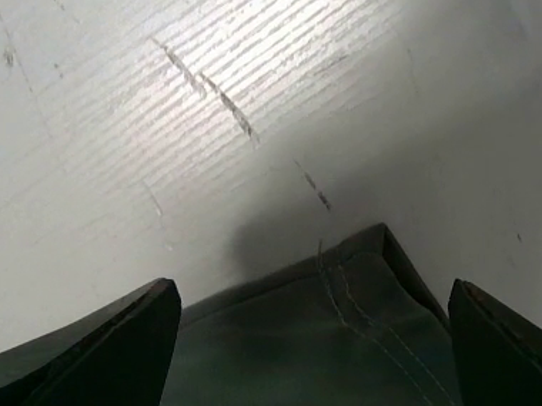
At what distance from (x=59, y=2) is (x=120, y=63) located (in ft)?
0.08

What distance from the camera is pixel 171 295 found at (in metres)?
0.15

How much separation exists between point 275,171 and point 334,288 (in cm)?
4.2

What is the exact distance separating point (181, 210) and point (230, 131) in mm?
30

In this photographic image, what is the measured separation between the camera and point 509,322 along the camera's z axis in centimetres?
10.6

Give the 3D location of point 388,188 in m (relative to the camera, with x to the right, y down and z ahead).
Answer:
(0.036, -0.004, 0.167)

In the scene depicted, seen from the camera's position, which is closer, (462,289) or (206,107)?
(462,289)

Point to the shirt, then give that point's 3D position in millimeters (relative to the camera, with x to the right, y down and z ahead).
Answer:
[351,369], at (27, 56, 185)

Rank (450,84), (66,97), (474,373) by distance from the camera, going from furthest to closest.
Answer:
(66,97)
(450,84)
(474,373)

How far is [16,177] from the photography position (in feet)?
0.61

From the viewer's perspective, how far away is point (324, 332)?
0.599 feet

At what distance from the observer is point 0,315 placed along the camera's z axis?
202mm

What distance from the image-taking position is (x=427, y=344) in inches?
6.96

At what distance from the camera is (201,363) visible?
194mm

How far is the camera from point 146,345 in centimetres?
12.7

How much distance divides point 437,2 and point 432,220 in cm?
6.3

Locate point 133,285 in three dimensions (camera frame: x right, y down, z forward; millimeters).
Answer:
(-45, 28, 191)

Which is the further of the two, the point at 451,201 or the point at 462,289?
the point at 451,201
